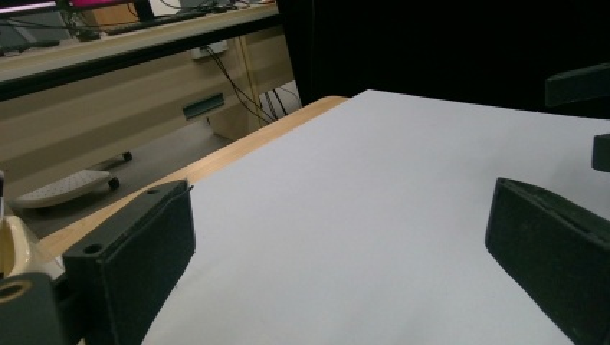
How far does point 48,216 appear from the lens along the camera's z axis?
1566mm

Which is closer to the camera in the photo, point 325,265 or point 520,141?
point 325,265

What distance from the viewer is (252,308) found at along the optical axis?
22.7 centimetres

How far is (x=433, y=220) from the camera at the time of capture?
10.77 inches

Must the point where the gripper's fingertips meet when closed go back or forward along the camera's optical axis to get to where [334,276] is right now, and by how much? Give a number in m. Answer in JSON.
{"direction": "forward", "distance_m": 0.126}

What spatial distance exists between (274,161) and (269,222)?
121 mm

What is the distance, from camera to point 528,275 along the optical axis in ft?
0.259

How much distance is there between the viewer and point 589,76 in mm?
242

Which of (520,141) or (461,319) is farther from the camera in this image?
(520,141)

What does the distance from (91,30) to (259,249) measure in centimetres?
138.2

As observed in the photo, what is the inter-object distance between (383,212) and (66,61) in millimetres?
1254

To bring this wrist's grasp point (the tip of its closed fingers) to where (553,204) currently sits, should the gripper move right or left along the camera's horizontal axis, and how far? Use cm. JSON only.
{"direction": "right", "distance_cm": 4.9}

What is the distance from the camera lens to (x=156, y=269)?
0.243ft

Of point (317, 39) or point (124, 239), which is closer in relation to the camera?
point (124, 239)

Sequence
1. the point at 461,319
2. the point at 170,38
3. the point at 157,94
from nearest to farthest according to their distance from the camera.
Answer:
1. the point at 461,319
2. the point at 170,38
3. the point at 157,94

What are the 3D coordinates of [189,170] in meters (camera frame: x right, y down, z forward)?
(-0.175, -0.003, 0.467)

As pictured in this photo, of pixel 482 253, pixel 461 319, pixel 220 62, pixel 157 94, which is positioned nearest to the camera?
pixel 461 319

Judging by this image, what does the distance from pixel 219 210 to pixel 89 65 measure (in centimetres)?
82.4

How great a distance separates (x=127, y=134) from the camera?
1.307 metres

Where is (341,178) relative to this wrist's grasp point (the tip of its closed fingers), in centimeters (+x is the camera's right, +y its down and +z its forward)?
(3.1, 0.0, 23.8)

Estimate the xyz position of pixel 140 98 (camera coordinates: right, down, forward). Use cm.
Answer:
(-68.6, -30.7, 128.8)

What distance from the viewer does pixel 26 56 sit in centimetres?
100.8

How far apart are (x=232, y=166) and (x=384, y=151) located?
19.9cm

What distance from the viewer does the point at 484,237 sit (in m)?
0.248

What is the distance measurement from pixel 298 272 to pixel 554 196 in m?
0.198

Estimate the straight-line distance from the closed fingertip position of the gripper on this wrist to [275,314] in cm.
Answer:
14.4

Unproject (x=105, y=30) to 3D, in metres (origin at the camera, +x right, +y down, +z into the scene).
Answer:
(-0.832, -0.589, 1.287)
